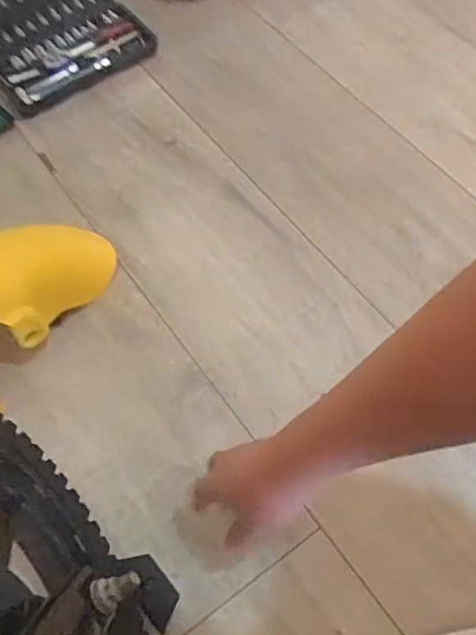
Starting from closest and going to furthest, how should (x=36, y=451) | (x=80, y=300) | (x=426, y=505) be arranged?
1. (x=36, y=451)
2. (x=426, y=505)
3. (x=80, y=300)

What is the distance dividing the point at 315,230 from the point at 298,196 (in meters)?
0.056

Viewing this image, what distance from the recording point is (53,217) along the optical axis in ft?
2.567

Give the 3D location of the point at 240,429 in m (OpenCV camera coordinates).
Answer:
(0.002, 0.115, 0.613)

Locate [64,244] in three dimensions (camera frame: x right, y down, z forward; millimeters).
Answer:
(-192, -80, 686)

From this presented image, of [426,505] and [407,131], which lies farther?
[407,131]

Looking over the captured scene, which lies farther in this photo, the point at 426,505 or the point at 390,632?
the point at 426,505

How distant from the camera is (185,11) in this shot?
957 millimetres

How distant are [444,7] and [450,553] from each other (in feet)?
2.578

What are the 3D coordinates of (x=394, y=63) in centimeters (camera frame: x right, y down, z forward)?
(22.9, -36.8, 89.3)

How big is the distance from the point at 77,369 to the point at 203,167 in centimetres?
31.3

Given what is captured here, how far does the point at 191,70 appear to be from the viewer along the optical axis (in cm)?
88.2

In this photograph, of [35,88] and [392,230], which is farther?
[35,88]

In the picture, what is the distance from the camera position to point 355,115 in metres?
0.825

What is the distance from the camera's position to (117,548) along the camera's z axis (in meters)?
0.563

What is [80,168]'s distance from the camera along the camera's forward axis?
81.2 centimetres

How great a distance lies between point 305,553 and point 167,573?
12.8 cm

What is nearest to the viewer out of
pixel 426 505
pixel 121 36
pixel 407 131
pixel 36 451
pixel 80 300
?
pixel 36 451

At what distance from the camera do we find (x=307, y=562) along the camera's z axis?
0.550 meters

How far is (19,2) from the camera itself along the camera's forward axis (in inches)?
36.34

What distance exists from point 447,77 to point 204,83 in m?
0.342

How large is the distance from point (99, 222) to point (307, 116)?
1.009 feet

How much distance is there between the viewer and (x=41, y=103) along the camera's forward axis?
0.848 meters
